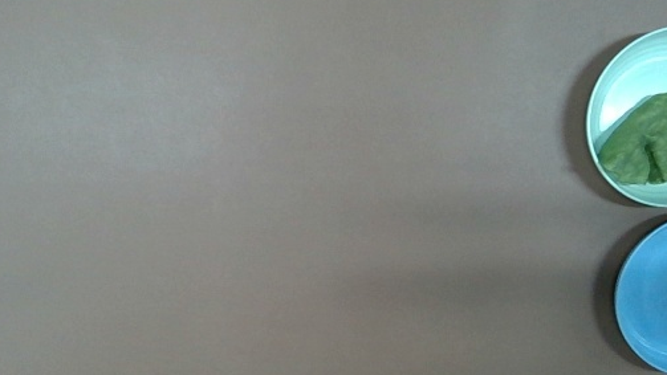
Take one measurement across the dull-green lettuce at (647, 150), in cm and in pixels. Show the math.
Actual size ≈ 8.9 cm
Edge pixels: (630, 113), (663, 182)
Apparent size = √((663 − 630)² + (182 − 113)²) = 76 px
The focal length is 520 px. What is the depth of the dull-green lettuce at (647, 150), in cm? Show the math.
Distance from the camera = focal length × actual size ÷ apparent size = 520 × 8.9 ÷ 76 = 60.9 cm
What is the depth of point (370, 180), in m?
0.602
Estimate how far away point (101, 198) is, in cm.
60.8
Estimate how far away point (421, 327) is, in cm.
62.3
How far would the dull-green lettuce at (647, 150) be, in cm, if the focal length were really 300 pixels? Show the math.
Distance from the camera = focal length × actual size ÷ apparent size = 300 × 8.9 ÷ 76 = 35.1 cm
